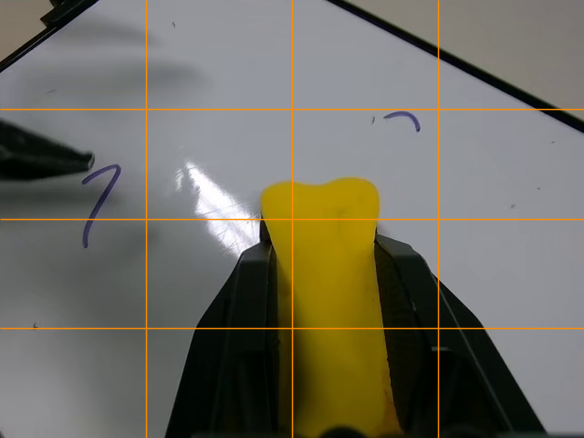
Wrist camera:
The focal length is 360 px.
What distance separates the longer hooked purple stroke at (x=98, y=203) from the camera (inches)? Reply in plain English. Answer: Relative to the camera, the longer hooked purple stroke at (x=98, y=203) sits at a depth of 4.9 inches.
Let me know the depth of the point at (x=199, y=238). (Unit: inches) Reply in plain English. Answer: From where the picture was taken, the point at (x=199, y=238) is about 4.7 inches away.
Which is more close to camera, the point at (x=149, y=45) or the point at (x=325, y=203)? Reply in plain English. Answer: Out of the point at (x=149, y=45) and the point at (x=325, y=203), closest to the camera is the point at (x=325, y=203).
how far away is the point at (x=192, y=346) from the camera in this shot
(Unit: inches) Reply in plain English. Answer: The photo places the point at (x=192, y=346) at a depth of 2.6 inches.
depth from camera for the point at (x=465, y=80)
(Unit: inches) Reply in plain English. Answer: The distance between the lens and the point at (x=465, y=80) is 5.4 inches.
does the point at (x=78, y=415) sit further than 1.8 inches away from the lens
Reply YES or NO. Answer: YES
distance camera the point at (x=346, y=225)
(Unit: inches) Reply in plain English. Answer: From the viewpoint of this photo, the point at (x=346, y=225) is 3.8 inches away.
